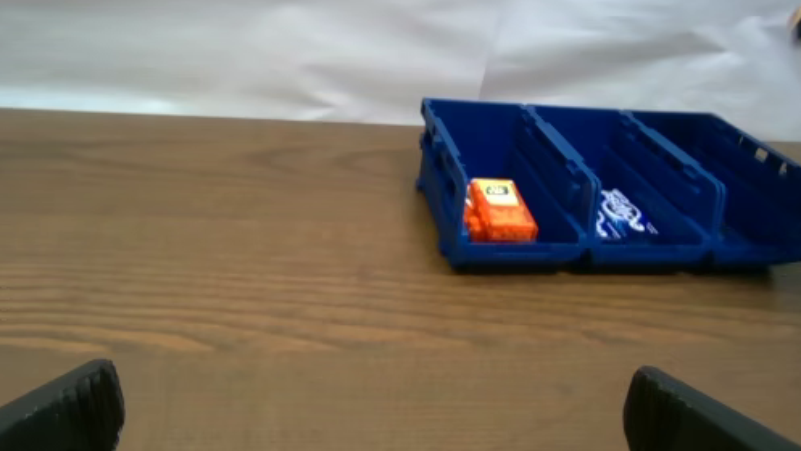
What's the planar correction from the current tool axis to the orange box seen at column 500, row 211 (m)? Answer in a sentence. It's 0.085 m to the right and 0.106 m down in the gripper's frame.
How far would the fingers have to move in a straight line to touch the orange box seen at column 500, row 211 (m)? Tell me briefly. approx 0.314 m
